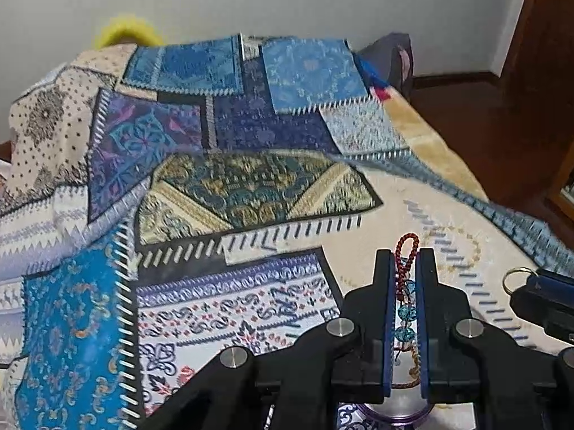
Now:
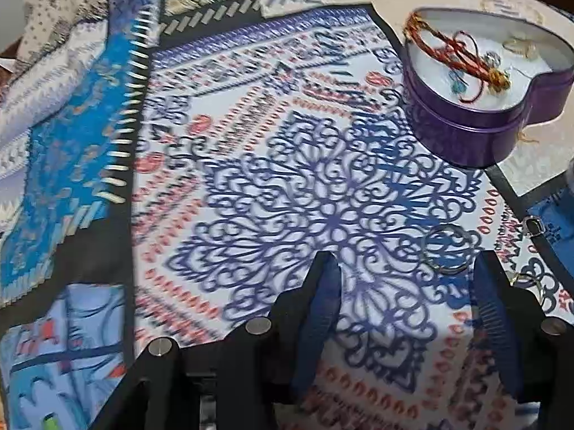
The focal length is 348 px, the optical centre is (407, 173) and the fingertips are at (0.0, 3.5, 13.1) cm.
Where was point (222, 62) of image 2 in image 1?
[195, 311]
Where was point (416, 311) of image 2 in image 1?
out of view
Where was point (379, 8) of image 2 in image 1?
[328, 252]
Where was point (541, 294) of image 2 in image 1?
out of view
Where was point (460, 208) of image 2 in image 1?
out of view
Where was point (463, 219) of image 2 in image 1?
out of view
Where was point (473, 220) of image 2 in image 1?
out of view
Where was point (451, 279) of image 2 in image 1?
out of view
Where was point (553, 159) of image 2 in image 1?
[463, 420]
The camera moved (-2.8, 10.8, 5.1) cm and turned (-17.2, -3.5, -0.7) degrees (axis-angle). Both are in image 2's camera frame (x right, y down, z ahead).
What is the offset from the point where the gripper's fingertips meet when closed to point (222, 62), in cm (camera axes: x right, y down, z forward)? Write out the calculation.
Match in image 1: (195, 311)
Lens distortion: too large to triangulate
Depth ≈ 19.5 cm
Right of the camera ≈ -12.0 cm
Down from the camera ≈ -7.2 cm
From the fingertips = (right, down, depth) - fingertips = (-12.0, -7.2, 19.5) - (0.0, 3.5, 13.1) = (-12.0, -10.7, 6.4) cm
Is that point where the fingertips would close? no
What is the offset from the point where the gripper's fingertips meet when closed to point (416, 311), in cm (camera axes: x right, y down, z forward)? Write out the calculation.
Match in image 1: out of view, so can't triangulate
Depth ≈ 12.2 cm
Right of the camera ≈ 0.4 cm
Down from the camera ≈ 5.2 cm
From the fingertips = (right, down, depth) - fingertips = (0.4, 5.2, 12.2) - (0.0, 3.5, 13.1) = (0.4, 1.7, -0.9) cm
Is that point where the fingertips would close? maybe
